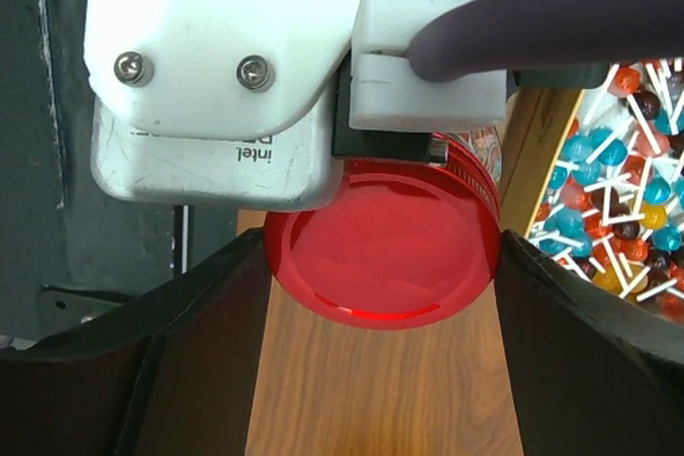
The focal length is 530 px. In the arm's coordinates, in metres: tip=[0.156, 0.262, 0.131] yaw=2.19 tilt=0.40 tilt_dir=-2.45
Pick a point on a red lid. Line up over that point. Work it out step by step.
Red lid: pixel (399, 255)
Going straight down, the gripper lands at: (382, 240)
Offset right in the picture ≈ 0.005 m
Offset up in the picture ≈ 0.002 m
Picture right, in the arm's axes = (cos(yaw), sin(yaw)) = (cos(2.19), sin(2.19)) = (-0.580, 0.814)
Picture up, in the arm's axes = (-sin(yaw), cos(yaw)) = (-0.814, -0.580)
Move = offset right × picture right + offset up × picture up = 0.005 × (-0.580, 0.814) + 0.002 × (-0.814, -0.580) = (-0.005, 0.003) m
Goal = tip + move = (0.156, 0.262) + (-0.005, 0.003) = (0.151, 0.265) m
Distance to move = √((-0.005)² + 0.003²) = 0.006 m
Already lined up (within 0.02 m)? 0.006 < 0.02, so yes
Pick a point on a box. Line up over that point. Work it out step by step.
Box: pixel (544, 112)
Going straight down, the gripper lands at: (382, 240)
Offset right in the picture ≈ 0.070 m
Offset up in the picture ≈ -0.002 m
Picture right, in the arm's axes = (cos(yaw), sin(yaw)) = (cos(2.19), sin(2.19)) = (-0.580, 0.814)
Picture up, in the arm's axes = (-sin(yaw), cos(yaw)) = (-0.814, -0.580)
Move = offset right × picture right + offset up × picture up = 0.070 × (-0.580, 0.814) + (-0.002) × (-0.814, -0.580) = (-0.039, 0.058) m
Goal = tip + move = (0.156, 0.262) + (-0.039, 0.058) = (0.117, 0.320) m
Distance to move = √((-0.039)² + 0.058²) = 0.070 m
Already lined up (within 0.02 m)? 0.070 ≥ 0.02, so no
